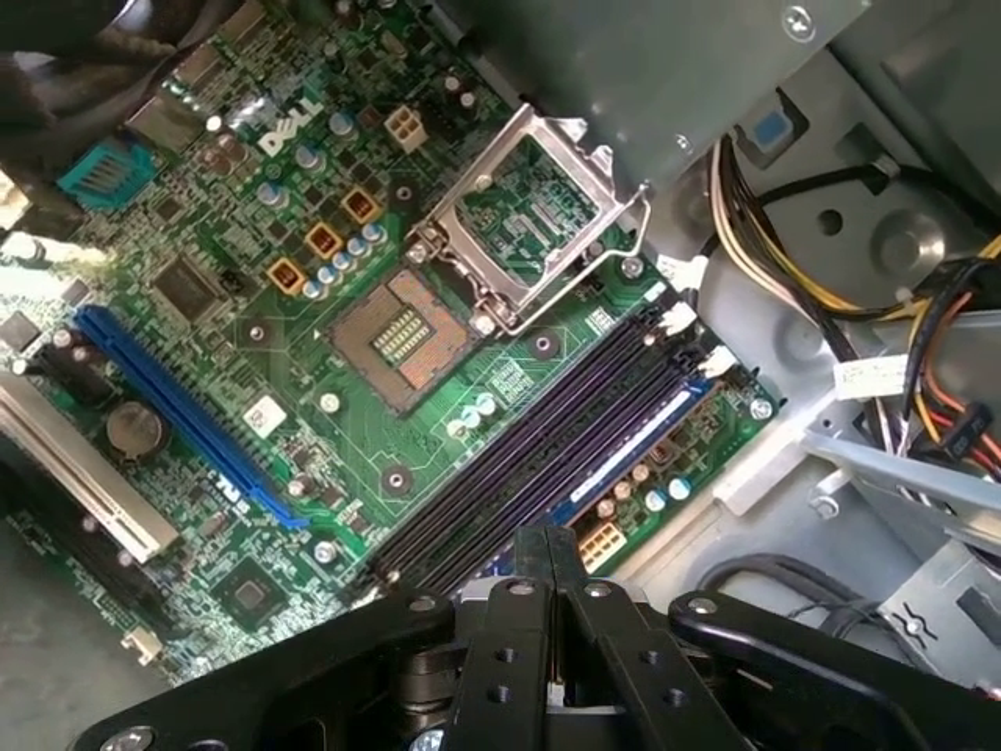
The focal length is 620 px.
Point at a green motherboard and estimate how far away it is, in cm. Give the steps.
Location: (360, 398)
Edge pixels: (49, 557), (498, 98)
Size in pixels = sqrt((498 - 49)^2 + (557 - 98)^2) = 642 px
Real size: about 24.0 cm
Distance = focal length * real size / size in pixels = 620 * 24.0 / 642 = 23.2 cm
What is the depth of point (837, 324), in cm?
23.2
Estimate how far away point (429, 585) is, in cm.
22.8
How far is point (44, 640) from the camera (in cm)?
21.3
